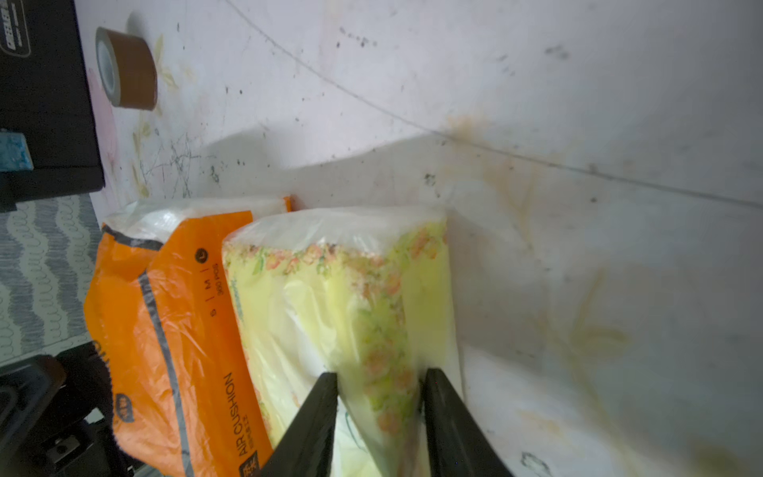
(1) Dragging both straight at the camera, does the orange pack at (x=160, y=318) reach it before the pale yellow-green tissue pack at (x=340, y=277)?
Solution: no
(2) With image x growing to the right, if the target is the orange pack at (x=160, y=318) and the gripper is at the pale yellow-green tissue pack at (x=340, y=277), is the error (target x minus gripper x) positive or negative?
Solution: negative
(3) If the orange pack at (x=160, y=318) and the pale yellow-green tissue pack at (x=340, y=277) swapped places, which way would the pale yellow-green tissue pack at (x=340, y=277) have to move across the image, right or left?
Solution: left
